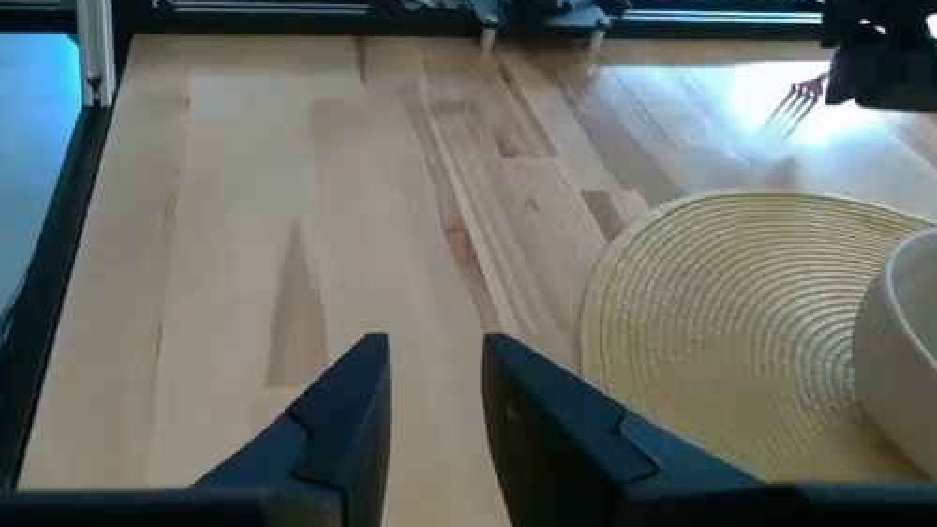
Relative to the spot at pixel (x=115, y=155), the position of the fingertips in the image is lower.
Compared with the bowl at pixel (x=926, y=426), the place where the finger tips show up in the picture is higher.
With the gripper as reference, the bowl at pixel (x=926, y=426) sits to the right.
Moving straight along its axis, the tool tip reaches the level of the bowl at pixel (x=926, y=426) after 11.7 cm.
